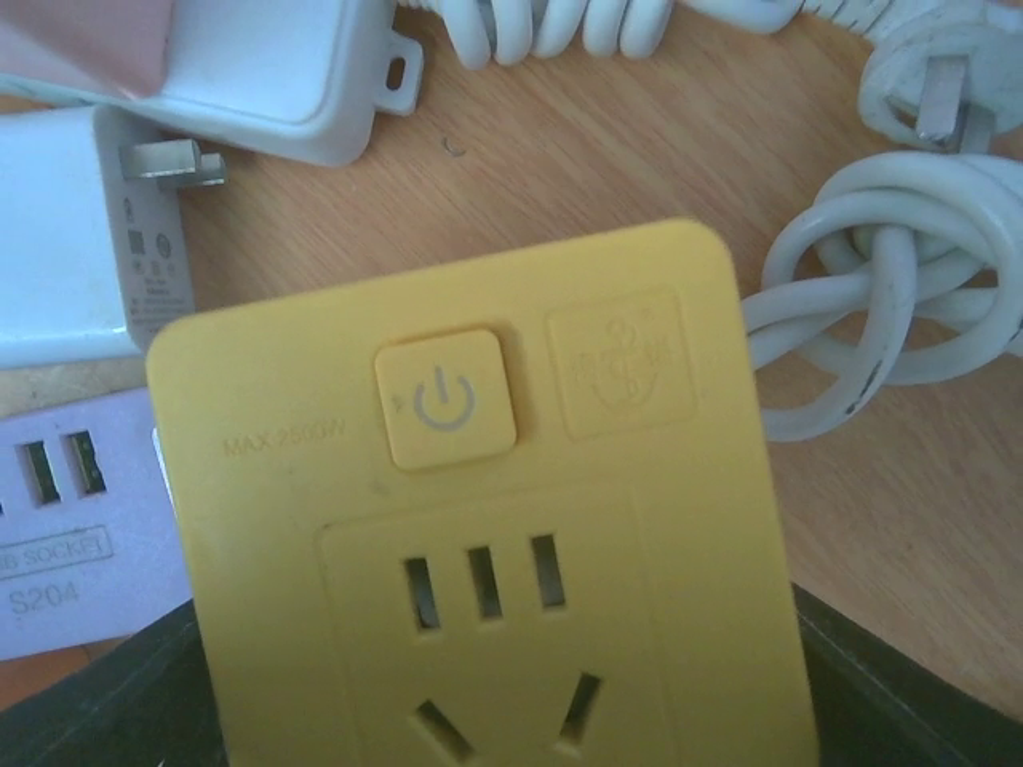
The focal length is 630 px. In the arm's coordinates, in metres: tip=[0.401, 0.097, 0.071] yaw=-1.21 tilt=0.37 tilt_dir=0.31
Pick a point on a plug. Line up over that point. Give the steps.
Plug: at (90, 176)
Where the gripper would land: (510, 601)
Offset right in the image ≈ -0.079 m
Offset up in the image ≈ 0.071 m
Image right, in the arm's axes = (cos(yaw), sin(yaw)) = (cos(-1.21), sin(-1.21)) = (0.353, -0.936)
Image up, in the arm's axes = (-sin(yaw), cos(yaw)) = (0.936, 0.353)
Move = offset right · image right + offset up · image up = -0.079 · (0.353, -0.936) + 0.071 · (0.936, 0.353) = (0.039, 0.099) m
Target = tip + move = (0.401, 0.097) + (0.039, 0.099) = (0.440, 0.196) m
Length of the move = √(0.039² + 0.099²) = 0.106 m
Lined up before the move (within 0.02 m)? 0.106 ≥ 0.02, so no
